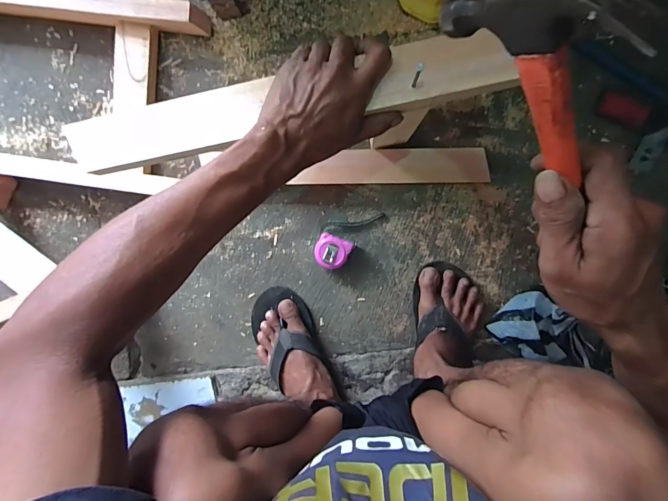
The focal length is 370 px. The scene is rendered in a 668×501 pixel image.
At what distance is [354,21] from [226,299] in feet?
1.721

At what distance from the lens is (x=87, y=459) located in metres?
0.224

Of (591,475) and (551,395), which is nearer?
(591,475)

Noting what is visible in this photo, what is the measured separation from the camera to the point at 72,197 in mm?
672

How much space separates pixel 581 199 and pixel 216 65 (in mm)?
601

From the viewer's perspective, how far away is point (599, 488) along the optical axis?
0.215 meters

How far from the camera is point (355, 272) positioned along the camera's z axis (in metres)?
0.664

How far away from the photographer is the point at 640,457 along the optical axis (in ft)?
0.720

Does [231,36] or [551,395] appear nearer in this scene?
[551,395]

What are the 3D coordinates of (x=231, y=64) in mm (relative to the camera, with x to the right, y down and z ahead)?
(-172, -313, 627)

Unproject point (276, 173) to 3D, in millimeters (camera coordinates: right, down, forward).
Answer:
(-51, -69, 333)

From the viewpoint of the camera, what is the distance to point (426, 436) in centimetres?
42.6

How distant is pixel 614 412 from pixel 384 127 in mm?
303

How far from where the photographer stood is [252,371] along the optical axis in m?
0.709

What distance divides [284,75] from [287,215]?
33.4 centimetres

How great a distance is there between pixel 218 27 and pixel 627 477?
740 millimetres

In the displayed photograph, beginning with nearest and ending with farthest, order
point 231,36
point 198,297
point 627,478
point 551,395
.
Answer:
1. point 627,478
2. point 551,395
3. point 231,36
4. point 198,297

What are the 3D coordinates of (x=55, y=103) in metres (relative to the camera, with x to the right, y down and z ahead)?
(-0.489, -0.258, 0.654)

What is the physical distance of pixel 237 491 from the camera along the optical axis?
0.268 meters

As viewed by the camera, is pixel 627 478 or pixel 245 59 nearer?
pixel 627 478

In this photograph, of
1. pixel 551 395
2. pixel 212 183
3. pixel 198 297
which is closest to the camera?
pixel 551 395

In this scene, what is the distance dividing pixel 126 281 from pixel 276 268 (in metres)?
0.411

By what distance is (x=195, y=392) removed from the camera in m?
0.696
